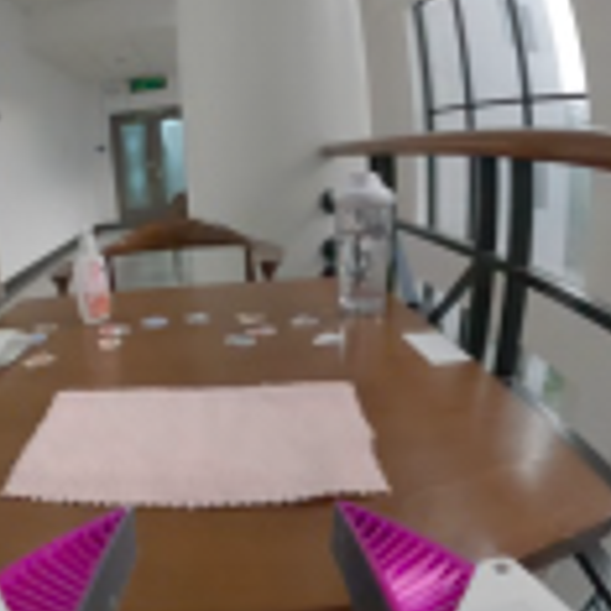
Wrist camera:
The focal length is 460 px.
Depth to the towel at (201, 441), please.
0.37 meters
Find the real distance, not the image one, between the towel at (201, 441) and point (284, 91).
1.62 meters
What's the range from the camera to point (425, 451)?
0.36 meters
